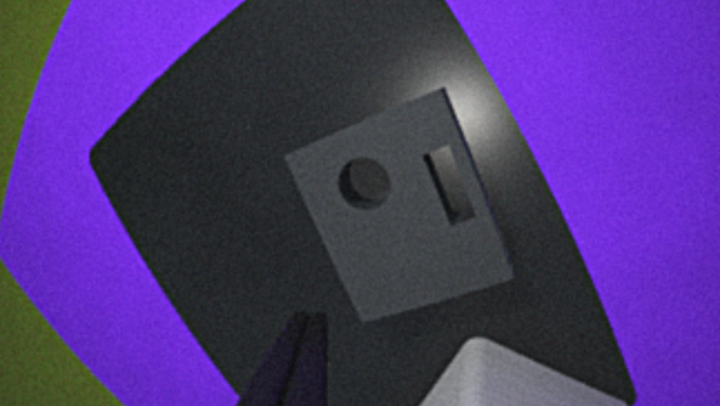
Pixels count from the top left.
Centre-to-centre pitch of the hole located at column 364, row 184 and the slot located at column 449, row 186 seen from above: 0.058 metres
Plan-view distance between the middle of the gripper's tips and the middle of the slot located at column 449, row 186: 0.038 metres
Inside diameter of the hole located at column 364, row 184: 0.037 metres
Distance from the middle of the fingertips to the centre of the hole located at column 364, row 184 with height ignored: 0.023 metres
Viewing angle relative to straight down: 22 degrees
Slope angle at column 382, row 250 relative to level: 0 degrees
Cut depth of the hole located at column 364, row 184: 0.027 metres
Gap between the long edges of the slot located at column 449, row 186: 0.019 metres
